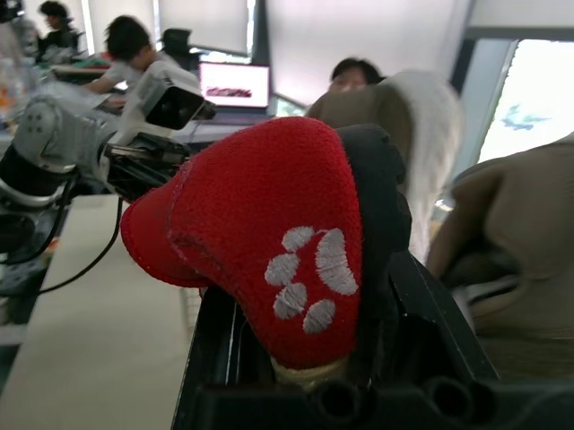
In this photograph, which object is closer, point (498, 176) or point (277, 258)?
point (277, 258)

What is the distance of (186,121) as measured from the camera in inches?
11.34

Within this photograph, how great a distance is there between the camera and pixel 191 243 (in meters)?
0.06

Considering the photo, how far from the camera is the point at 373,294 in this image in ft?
0.20

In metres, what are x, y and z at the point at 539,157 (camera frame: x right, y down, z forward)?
(0.107, -0.025, 0.146)

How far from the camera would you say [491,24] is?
965 mm

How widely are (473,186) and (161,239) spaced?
0.494ft

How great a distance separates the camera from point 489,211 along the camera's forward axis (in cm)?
16.2

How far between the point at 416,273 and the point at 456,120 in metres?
0.25

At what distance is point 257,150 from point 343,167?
1.5cm

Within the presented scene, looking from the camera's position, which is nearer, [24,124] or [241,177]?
[241,177]

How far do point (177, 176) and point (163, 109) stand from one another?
222mm

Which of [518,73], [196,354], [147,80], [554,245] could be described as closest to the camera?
[196,354]

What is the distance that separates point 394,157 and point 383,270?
0.02m

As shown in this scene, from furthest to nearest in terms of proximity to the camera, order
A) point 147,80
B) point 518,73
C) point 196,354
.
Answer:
point 518,73 → point 147,80 → point 196,354

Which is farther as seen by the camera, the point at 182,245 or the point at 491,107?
the point at 491,107

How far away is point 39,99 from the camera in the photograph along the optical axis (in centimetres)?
30.5

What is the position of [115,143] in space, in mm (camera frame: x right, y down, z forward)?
(-134, -55, 271)

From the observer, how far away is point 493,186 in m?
0.16

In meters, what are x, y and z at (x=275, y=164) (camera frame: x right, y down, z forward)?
(-0.002, -0.009, 0.060)

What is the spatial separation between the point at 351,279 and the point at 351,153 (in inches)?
0.92

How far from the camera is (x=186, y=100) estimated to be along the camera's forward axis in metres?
0.27

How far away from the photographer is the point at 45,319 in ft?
1.37
